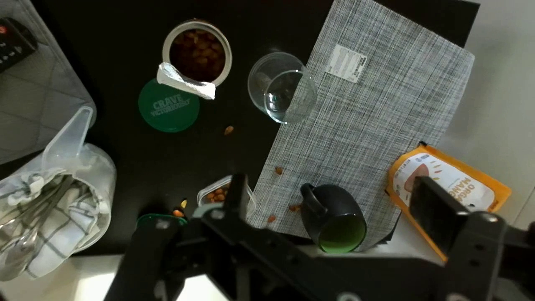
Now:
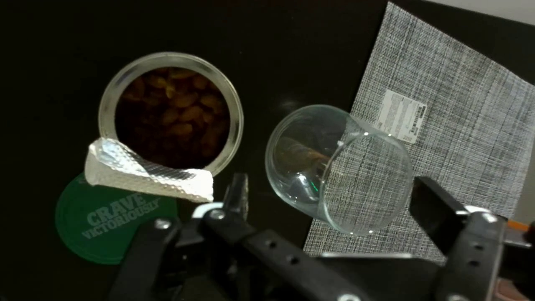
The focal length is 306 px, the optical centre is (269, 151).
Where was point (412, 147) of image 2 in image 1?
[354, 85]
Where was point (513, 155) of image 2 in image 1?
[439, 99]
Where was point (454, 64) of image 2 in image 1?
[390, 29]
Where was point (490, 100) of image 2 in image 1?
[420, 56]
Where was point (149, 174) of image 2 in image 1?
[184, 81]
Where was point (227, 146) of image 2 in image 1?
[223, 73]
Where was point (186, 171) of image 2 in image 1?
[202, 82]
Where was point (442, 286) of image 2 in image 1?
on the gripper
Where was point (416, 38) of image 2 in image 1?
[360, 9]
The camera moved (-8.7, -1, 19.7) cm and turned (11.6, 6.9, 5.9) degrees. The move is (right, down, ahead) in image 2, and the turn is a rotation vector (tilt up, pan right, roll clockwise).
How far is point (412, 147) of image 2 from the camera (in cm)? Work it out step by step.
Match in image 1: (354, 85)
Lens distortion: small
With the camera's turn undone = (354, 85) rotated by (-11.6, -6.9, -5.9) degrees = (310, 143)
Parallax in x = 310 - 412 = -102 px
Pixels from centre = 310 - 269 = 41 px
Depth = (focal length · move right - pixels from centre · move ahead) / parallax = (306 · (-8.7) - 41 · 19.7) / (-102) = (-2662.2 - 807.7) / (-102) = -3469.9 / (-102) = 34.0 cm
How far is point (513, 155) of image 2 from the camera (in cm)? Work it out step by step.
Match in image 1: (439, 99)
Lens distortion: small
With the camera's turn undone = (439, 99) rotated by (-11.6, -6.9, -5.9) degrees = (388, 148)
Parallax in x = 388 - 513 = -125 px
Pixels from centre = 388 - 269 = 119 px
Depth = (focal length · move right - pixels from centre · move ahead) / parallax = (306 · (-8.7) - 119 · 19.7) / (-125) = (-2662.2 - 2344.3) / (-125) = -5006.5 / (-125) = 40.1 cm
